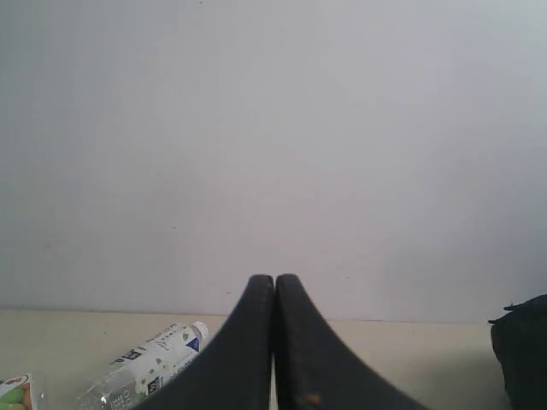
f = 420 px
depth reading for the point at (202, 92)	68.0 centimetres
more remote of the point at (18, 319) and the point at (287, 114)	the point at (18, 319)
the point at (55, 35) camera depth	68.0 centimetres
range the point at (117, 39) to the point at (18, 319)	53.6 centimetres
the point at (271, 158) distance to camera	69.6 centimetres
